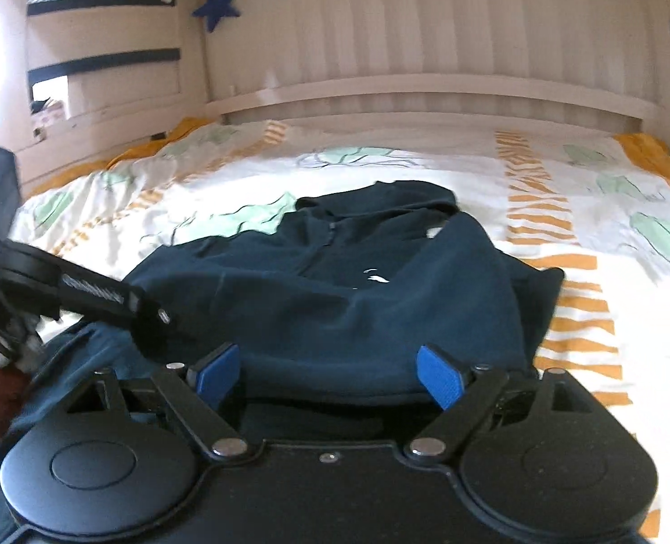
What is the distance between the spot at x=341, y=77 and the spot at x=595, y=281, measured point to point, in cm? 112.4 centimeters
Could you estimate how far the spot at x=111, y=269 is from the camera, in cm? 39.0 centimeters
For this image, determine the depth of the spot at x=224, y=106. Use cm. 128.4 centimeters
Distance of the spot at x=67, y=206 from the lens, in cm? 62.9 centimeters
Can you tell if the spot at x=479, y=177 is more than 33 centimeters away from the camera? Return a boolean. true
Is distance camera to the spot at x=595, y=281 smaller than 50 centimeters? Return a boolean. true
